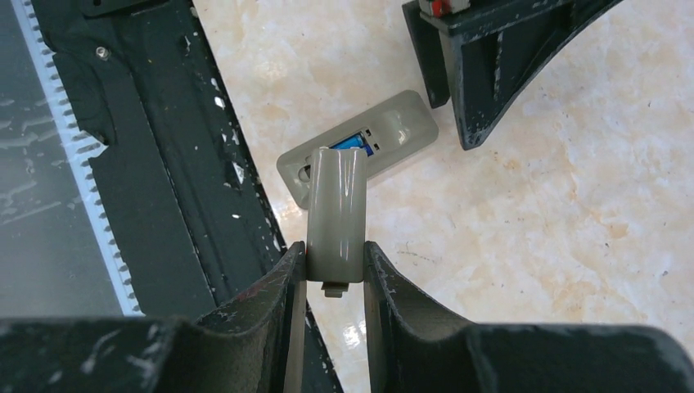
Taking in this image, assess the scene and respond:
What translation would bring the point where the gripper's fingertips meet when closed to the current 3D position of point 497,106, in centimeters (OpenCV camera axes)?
(9.4, -7.6, 6.2)

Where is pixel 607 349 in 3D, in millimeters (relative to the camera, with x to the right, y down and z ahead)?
(24, 14, 32)

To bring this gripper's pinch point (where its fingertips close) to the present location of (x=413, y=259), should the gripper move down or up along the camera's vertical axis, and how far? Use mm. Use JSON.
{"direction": "down", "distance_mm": 31}

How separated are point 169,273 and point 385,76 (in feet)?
0.788

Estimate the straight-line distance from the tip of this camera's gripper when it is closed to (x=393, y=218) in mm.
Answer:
155

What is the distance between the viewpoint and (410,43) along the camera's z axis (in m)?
0.314

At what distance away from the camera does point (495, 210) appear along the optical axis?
306 millimetres

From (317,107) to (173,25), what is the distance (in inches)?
5.51

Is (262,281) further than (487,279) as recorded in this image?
No

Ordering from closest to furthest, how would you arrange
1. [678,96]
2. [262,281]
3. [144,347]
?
[144,347] → [262,281] → [678,96]

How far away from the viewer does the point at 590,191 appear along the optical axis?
316 mm

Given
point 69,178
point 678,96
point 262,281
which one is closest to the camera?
point 262,281

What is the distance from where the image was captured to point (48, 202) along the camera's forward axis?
268 mm

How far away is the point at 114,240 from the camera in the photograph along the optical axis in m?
0.270

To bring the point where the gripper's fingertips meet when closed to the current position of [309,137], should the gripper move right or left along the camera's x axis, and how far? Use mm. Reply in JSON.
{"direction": "left", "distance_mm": 28}

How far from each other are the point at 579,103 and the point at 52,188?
451mm

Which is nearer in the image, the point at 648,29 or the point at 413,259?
the point at 413,259

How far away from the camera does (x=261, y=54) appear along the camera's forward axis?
0.301 metres

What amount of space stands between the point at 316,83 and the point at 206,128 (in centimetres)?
9.9

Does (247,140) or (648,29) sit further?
(648,29)

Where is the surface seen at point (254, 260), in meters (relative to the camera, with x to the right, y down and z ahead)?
(-0.075, 0.050, 0.283)

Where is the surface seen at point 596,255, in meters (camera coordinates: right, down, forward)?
(0.221, 0.050, 0.311)

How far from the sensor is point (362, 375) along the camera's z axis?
284 millimetres

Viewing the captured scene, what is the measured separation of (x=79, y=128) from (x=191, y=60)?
0.333ft

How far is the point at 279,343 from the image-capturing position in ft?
0.230

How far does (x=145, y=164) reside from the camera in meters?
0.278

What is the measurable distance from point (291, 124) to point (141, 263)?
0.160 metres
